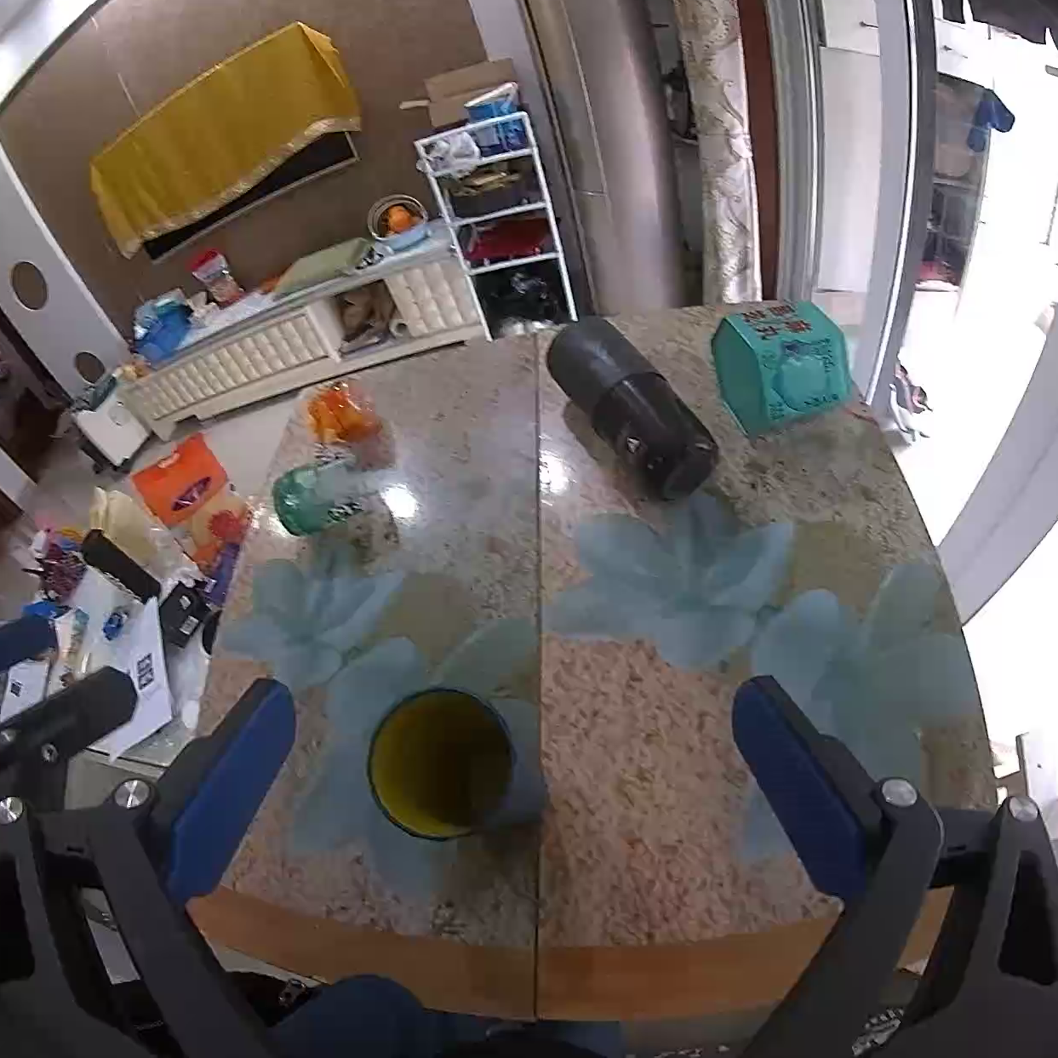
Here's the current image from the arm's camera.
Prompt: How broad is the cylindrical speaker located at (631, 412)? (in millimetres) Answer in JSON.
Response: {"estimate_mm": 72}

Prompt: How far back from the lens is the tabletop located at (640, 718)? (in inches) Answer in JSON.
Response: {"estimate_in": 12.6}

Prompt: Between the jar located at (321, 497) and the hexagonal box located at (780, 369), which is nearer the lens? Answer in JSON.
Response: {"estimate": "hexagonal box"}

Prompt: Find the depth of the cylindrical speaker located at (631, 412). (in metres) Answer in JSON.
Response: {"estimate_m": 0.380}

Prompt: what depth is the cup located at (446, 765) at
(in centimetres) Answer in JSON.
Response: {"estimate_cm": 30.5}

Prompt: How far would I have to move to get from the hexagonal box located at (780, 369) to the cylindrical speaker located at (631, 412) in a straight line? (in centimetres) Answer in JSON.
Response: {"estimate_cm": 12.3}

